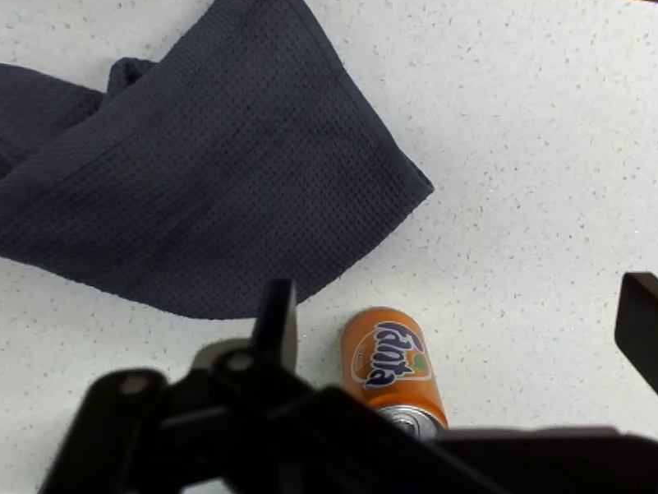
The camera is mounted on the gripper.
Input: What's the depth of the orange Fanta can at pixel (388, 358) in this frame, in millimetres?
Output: 351
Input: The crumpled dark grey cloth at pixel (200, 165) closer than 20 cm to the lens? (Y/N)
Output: N
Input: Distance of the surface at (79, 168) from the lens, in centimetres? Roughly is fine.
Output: 31
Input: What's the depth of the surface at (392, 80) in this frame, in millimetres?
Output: 346
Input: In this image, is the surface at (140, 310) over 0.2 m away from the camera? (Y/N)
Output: Y
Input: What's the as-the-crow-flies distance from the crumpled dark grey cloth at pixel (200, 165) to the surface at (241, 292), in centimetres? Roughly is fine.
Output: 8
